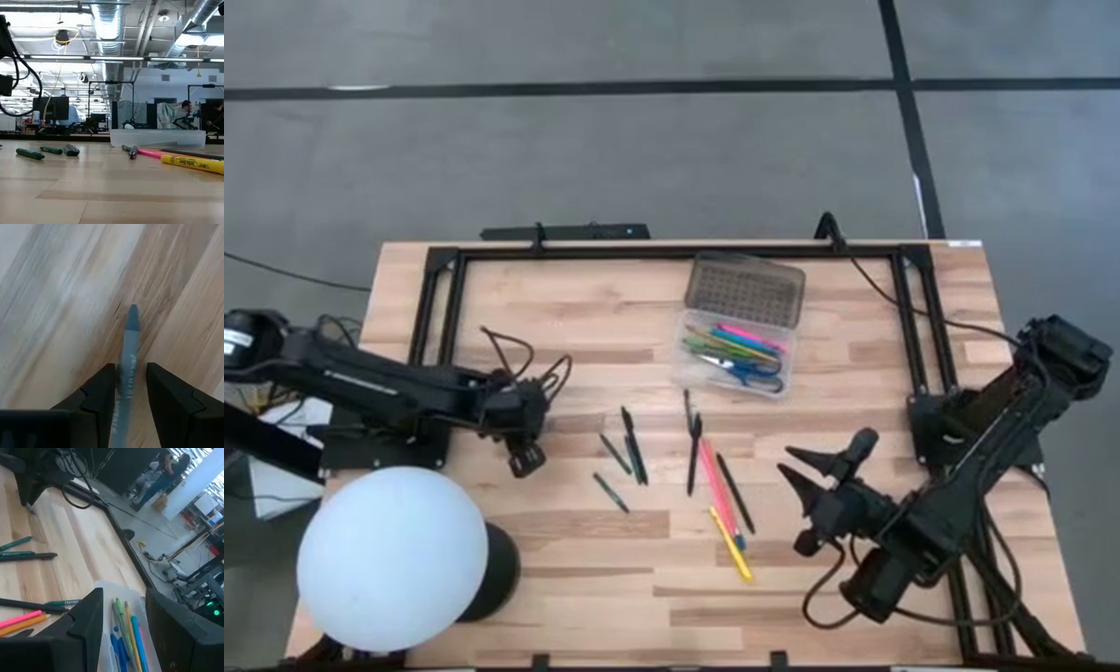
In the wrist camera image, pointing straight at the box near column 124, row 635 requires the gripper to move down.
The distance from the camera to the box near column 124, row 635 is 39.2 cm.
